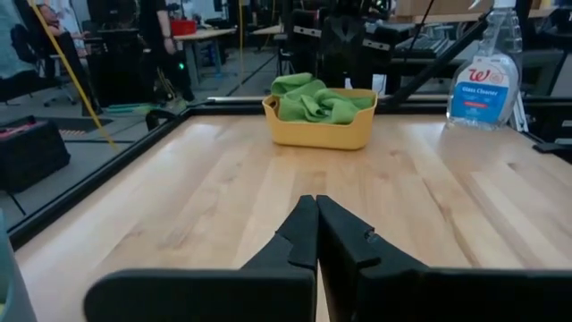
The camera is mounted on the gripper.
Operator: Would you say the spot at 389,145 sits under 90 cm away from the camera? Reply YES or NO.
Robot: YES
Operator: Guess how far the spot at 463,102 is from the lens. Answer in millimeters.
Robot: Roughly 602 mm
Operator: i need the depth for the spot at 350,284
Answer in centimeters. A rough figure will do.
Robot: Roughly 6 cm
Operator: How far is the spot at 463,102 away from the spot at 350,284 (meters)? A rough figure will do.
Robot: Roughly 0.66 m
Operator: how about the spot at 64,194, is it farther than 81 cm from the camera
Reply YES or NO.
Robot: NO
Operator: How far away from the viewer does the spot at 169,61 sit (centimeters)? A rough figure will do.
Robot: Roughly 446 cm
